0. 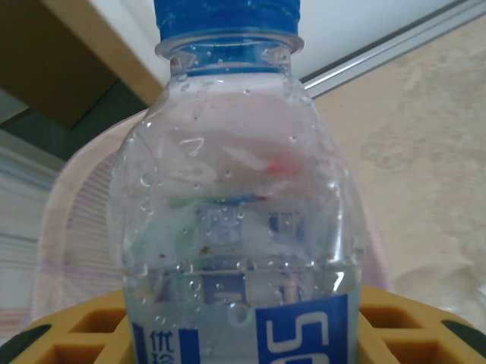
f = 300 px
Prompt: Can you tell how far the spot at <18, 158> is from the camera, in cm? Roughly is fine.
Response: Maybe 46 centimetres.

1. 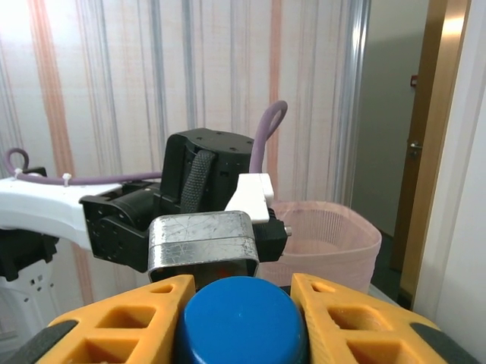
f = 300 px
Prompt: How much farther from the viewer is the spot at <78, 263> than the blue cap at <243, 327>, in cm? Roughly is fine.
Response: 68 centimetres behind.

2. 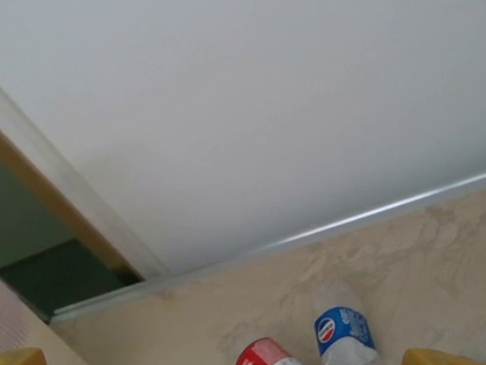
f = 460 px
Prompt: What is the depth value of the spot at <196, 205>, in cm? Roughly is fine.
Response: Depth: 81 centimetres.

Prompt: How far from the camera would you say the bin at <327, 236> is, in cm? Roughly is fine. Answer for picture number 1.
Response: Depth: 74 centimetres.

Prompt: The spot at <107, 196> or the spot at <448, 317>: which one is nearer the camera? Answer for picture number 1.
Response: The spot at <107, 196> is nearer the lens.

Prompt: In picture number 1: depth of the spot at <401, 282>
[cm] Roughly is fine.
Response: The spot at <401, 282> sits about 88 centimetres away.

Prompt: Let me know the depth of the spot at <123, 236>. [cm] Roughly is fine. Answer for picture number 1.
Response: 24 centimetres, roughly.

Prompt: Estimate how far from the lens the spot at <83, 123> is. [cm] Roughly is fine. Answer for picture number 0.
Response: Estimated at 183 centimetres.

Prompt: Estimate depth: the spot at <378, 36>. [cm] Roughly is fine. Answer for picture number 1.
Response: The depth is 269 centimetres.

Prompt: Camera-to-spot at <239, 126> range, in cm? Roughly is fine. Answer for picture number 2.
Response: Roughly 70 centimetres from the viewpoint.

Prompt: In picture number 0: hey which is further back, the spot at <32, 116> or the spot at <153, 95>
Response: It's the spot at <32, 116>.

